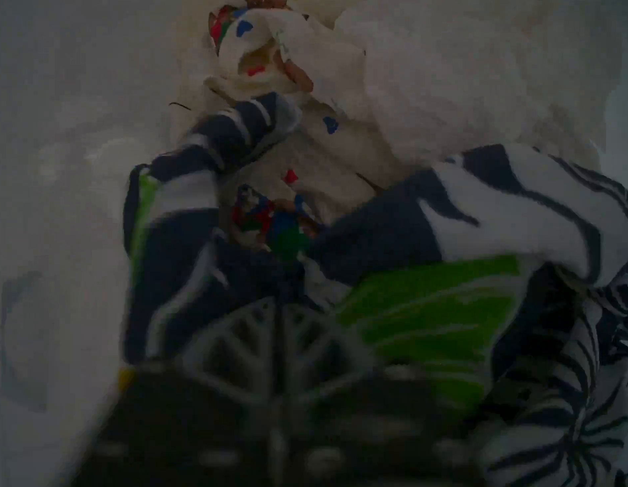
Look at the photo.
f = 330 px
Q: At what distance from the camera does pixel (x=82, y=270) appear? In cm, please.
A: The camera's distance to pixel (x=82, y=270) comes out to 26.6 centimetres.
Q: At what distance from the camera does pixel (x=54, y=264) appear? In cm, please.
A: The camera's distance to pixel (x=54, y=264) comes out to 26.9 centimetres.
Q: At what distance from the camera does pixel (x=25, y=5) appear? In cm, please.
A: The camera's distance to pixel (x=25, y=5) comes out to 31.3 centimetres.
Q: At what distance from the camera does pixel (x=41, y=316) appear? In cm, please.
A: The camera's distance to pixel (x=41, y=316) comes out to 26.0 centimetres.
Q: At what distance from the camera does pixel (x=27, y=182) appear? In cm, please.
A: The camera's distance to pixel (x=27, y=182) comes out to 29.1 centimetres.
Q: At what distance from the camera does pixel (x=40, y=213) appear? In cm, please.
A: The camera's distance to pixel (x=40, y=213) comes out to 28.1 centimetres.
